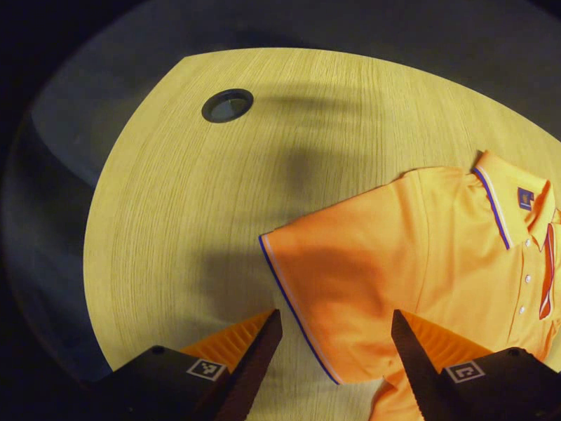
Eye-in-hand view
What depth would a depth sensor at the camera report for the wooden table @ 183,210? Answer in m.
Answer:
approximately 0.193 m
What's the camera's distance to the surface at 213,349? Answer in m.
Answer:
approximately 0.095 m
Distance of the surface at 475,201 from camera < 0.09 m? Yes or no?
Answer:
no
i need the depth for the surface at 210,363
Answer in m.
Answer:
approximately 0.075 m
